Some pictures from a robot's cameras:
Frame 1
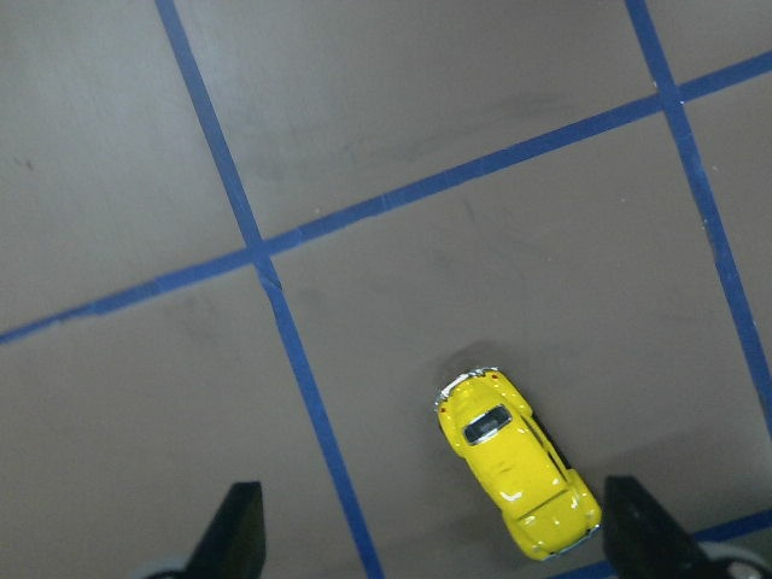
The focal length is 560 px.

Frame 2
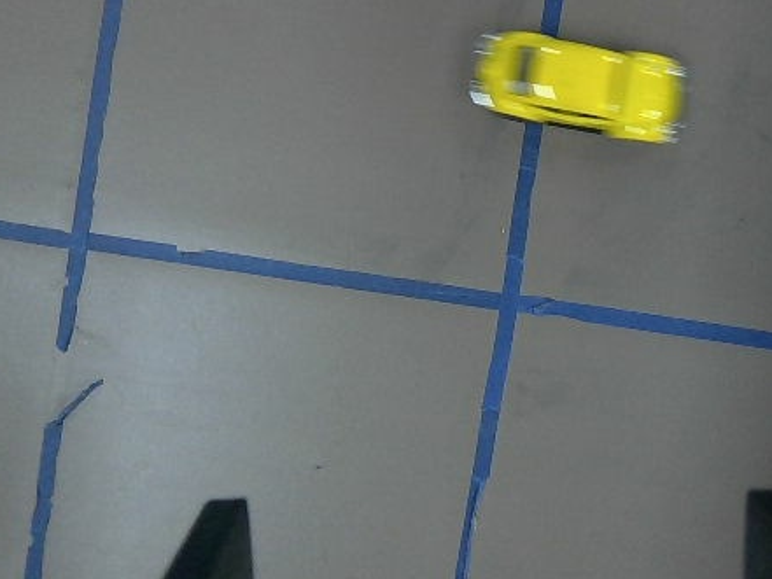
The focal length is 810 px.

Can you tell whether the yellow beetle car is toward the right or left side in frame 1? right
